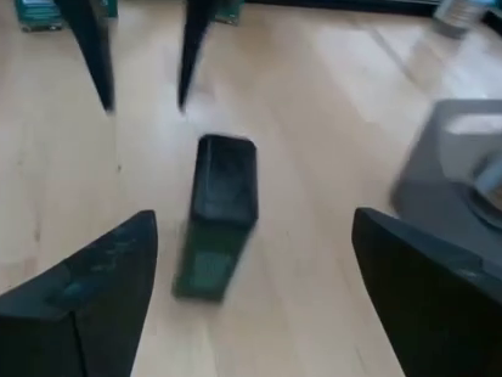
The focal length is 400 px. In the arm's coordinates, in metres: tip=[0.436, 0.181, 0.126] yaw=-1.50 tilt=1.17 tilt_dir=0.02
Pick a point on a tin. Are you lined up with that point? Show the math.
Tin: at (220, 210)
Going straight down, the gripper lands: below the image
Offset right in the image ≈ -0.003 m
Offset up in the image ≈ 0.044 m
Image right, in the arm's axes = (cos(yaw), sin(yaw)) = (cos(-1.50), sin(-1.50)) = (0.071, -0.997)
Image up, in the arm's axes = (-sin(yaw), cos(yaw)) = (0.997, 0.071)
Move = offset right · image right + offset up · image up = -0.003 · (0.071, -0.997) + 0.044 · (0.997, 0.071) = (0.044, 0.006) m
New position = tip + move = (0.436, 0.181) + (0.044, 0.006) = (0.480, 0.187) m
Distance to move = √(0.044² + 0.006²) = 0.044 m
Lined up (within 0.02 m)? 0.044 ≥ 0.02, so no
